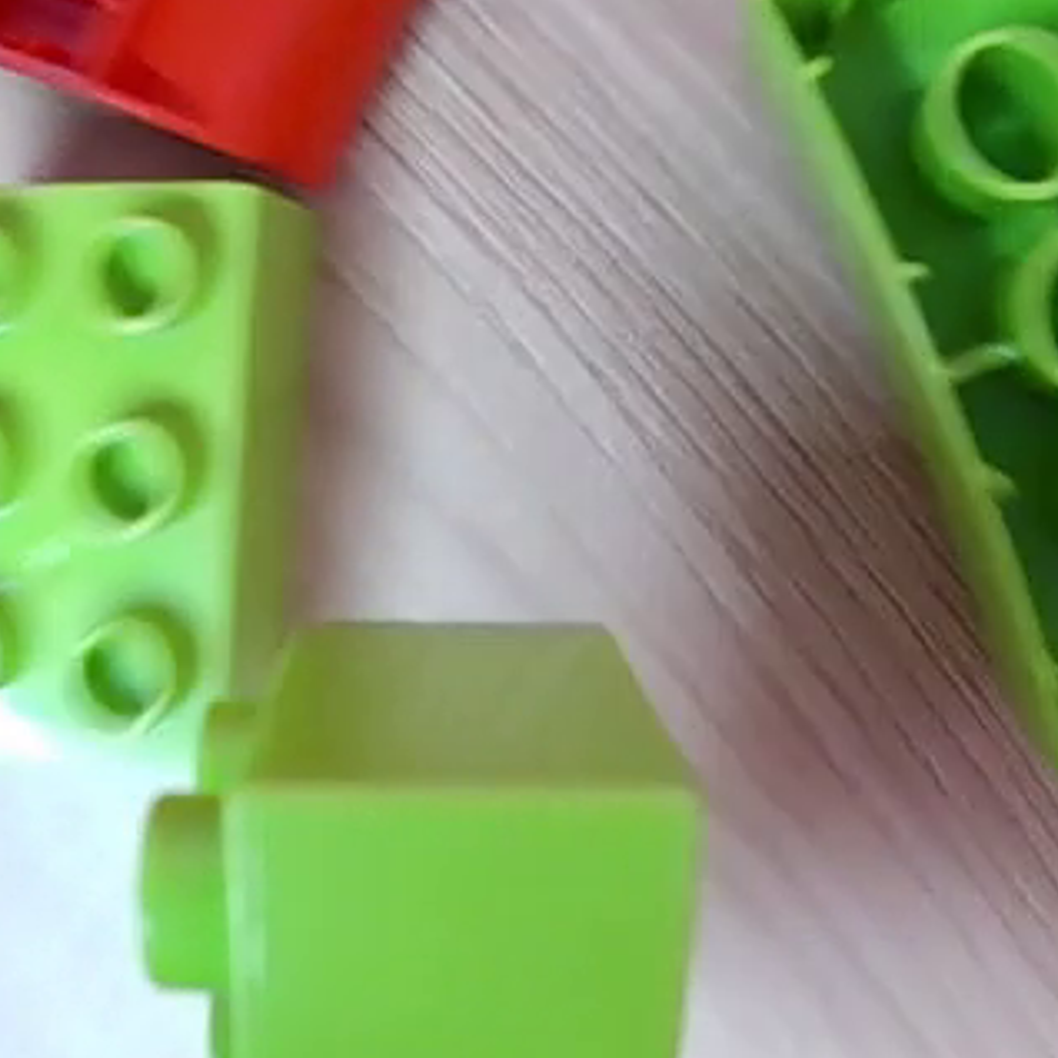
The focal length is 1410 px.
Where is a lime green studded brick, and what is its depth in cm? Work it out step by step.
Position in the image: (101, 390)
Endpoints: (84, 749), (114, 187)
Apparent size = √((114 - 84)² + (749 - 187)²) = 563 px
True size ≈ 4.6 cm
Depth = focal length · true size / apparent size = 1410 · 4.6 / 563 = 11.5 cm
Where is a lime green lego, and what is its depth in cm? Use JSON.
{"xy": [996, 81], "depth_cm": 8.9}
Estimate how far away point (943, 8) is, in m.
0.092
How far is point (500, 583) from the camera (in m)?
0.126
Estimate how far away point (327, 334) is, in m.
0.124
